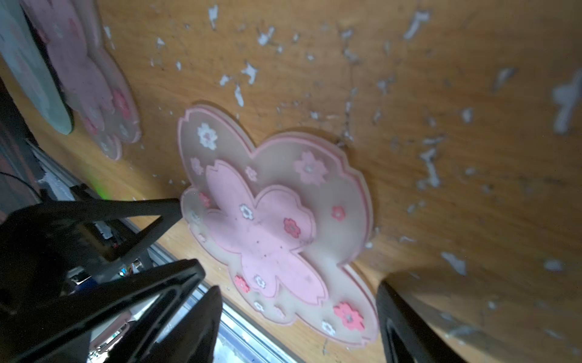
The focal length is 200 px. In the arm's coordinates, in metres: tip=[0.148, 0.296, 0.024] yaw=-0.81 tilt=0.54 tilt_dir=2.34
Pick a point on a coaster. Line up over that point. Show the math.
Coaster: at (276, 226)
Going straight down, the gripper lands at: (311, 266)
Offset right in the picture: about -0.022 m
Offset up in the picture: about 0.017 m
Picture right, in the arm's axes = (cos(yaw), sin(yaw)) = (cos(-0.81), sin(-0.81)) = (0.689, -0.724)
Picture up, in the arm's axes = (-sin(yaw), cos(yaw)) = (0.724, 0.689)
Move = offset right * picture right + offset up * picture up = -0.022 * (0.689, -0.724) + 0.017 * (0.724, 0.689) = (-0.003, 0.028) m
Goal = tip + move = (0.148, 0.296) + (-0.003, 0.028) = (0.145, 0.324) m
Distance to move = sqrt((-0.003)^2 + 0.028^2) = 0.028 m
Lined up before moving (within 0.02 m)? 0.028 >= 0.02, so no
